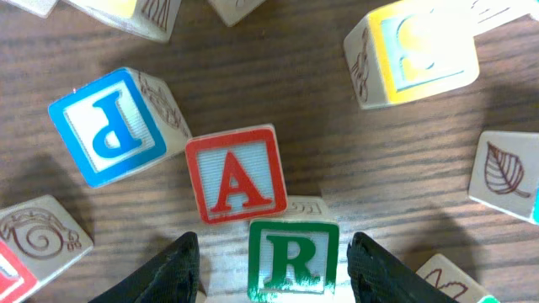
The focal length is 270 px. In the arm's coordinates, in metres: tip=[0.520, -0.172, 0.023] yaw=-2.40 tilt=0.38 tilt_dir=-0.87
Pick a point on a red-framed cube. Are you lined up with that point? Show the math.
Red-framed cube: at (232, 156)
Going straight down, the gripper lands at: (268, 248)
Error right in the image ≈ -0.011 m
Error up in the image ≈ 0.032 m
Image right, in the arm's axes = (cos(yaw), sin(yaw)) = (cos(-2.40), sin(-2.40)) = (-0.737, -0.675)
Image up, in the arm's axes = (-sin(yaw), cos(yaw)) = (0.675, -0.737)
Move = error right · image right + error up · image up = -0.011 · (-0.737, -0.675) + 0.032 · (0.675, -0.737) = (0.030, -0.016) m
Goal = tip + move = (0.520, -0.172) + (0.030, -0.016) = (0.550, -0.188) m
Length of the move = √(0.030² + (-0.016)²) = 0.034 m
Lined up (within 0.02 m)? 0.034 ≥ 0.02, so no
